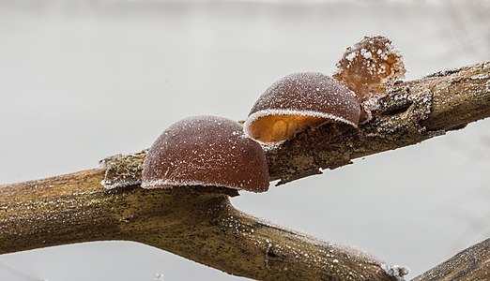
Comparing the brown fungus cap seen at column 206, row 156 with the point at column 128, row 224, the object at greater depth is the point at column 128, row 224.
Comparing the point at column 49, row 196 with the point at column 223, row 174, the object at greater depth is the point at column 49, row 196.
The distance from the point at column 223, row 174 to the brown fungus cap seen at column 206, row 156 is 0.8 cm.
